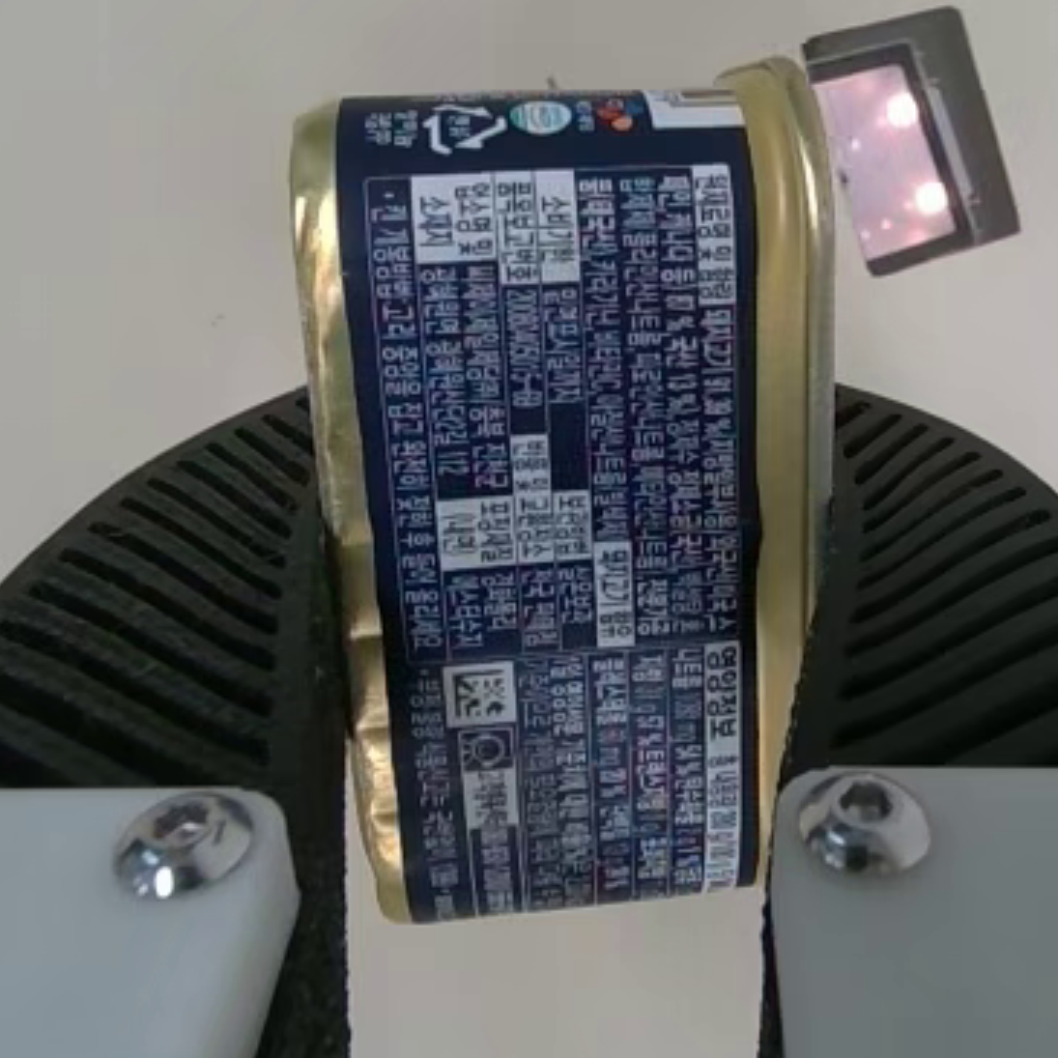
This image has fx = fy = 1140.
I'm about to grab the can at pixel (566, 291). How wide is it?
45 mm
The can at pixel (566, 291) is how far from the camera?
97 mm
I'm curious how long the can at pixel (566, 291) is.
77 mm
